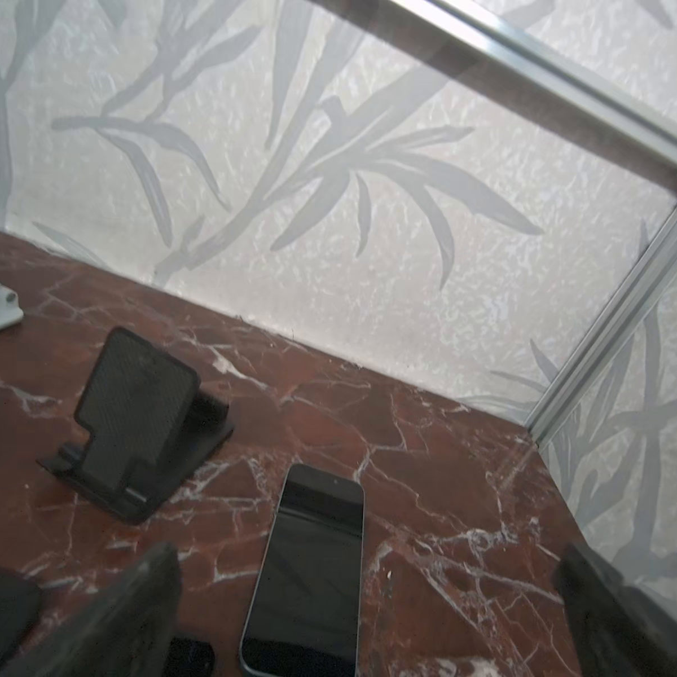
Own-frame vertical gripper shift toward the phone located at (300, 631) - down
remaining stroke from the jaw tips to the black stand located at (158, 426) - 13.3 centimeters
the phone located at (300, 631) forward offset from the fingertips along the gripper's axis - 7.3 centimeters
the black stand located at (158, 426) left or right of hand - left
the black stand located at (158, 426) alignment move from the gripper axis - left by 12.8 centimeters and down by 6.7 centimeters
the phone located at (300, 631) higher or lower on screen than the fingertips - lower
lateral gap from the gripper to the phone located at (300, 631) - left by 3.7 centimeters
